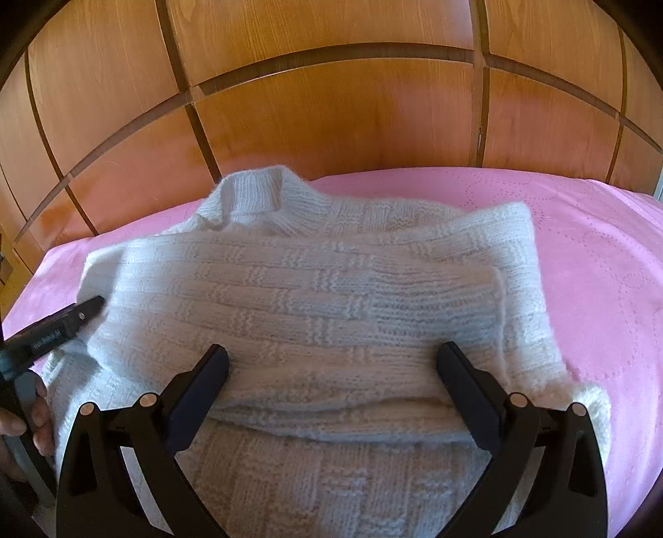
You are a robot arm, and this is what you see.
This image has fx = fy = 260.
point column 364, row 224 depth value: 175 millimetres
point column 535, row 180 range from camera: 245 millimetres
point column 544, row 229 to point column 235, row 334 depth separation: 57 millimetres
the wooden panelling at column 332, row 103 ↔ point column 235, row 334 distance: 277 millimetres
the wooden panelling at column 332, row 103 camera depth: 254 millimetres
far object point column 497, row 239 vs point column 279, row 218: point column 279, row 218
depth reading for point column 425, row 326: 107 millimetres
